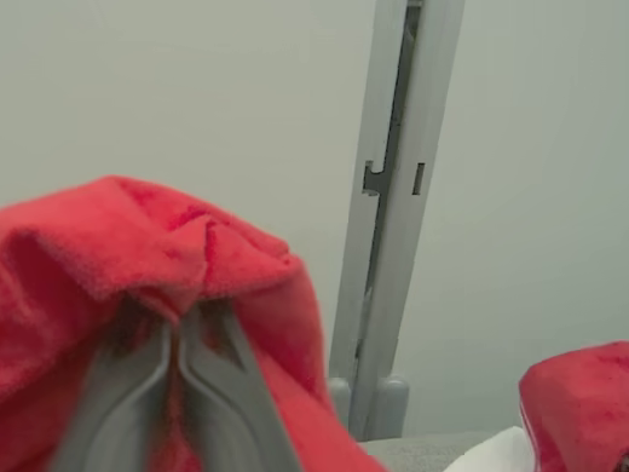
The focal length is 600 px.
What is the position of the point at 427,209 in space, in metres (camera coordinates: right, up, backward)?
(0.118, 0.028, -0.701)

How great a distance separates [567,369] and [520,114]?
1.431 feet

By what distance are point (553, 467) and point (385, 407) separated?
45.8 centimetres

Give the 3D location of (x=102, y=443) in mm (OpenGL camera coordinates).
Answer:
(-25, -25, -68)

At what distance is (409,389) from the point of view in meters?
0.77

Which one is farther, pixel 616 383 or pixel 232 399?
pixel 616 383

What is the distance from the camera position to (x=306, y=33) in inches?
23.57

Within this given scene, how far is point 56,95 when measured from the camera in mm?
538

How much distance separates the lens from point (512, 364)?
801mm

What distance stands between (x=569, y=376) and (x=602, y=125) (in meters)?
0.49

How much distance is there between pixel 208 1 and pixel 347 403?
1.567 ft

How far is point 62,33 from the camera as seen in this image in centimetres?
52.1

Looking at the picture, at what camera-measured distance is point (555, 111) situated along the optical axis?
70.5 cm

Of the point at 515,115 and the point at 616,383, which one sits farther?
the point at 515,115

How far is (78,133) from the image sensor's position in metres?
0.56

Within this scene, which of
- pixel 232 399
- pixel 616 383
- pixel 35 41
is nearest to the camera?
pixel 232 399

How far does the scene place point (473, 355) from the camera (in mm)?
783

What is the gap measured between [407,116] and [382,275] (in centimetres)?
17.8

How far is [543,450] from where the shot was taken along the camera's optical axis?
32.1cm

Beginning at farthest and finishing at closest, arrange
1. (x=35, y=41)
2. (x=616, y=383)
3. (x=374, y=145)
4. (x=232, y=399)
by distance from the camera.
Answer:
(x=374, y=145) > (x=35, y=41) > (x=616, y=383) > (x=232, y=399)

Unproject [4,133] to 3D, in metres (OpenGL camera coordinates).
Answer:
(-0.301, 0.102, -0.532)

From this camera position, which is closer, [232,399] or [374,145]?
[232,399]

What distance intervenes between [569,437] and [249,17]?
1.463 feet
